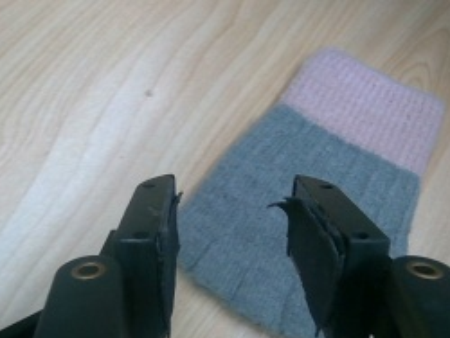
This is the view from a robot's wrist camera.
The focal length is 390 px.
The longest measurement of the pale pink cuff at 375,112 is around 81 millimetres.
